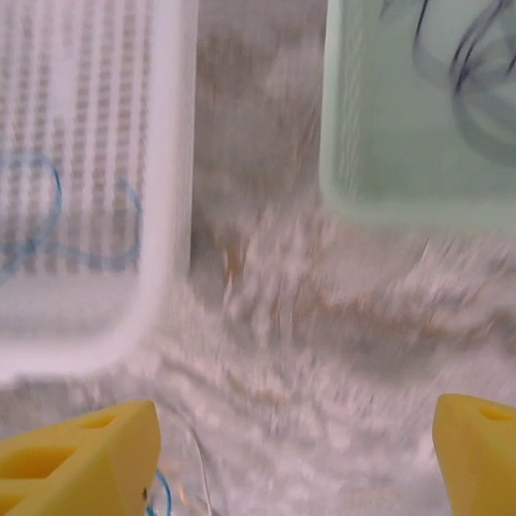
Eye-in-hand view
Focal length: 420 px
measured fingertip distance to the white basket at [55, 83] ... 295 millimeters
end effector tip to the teal basket at [430, 145] distance ... 186 millimeters
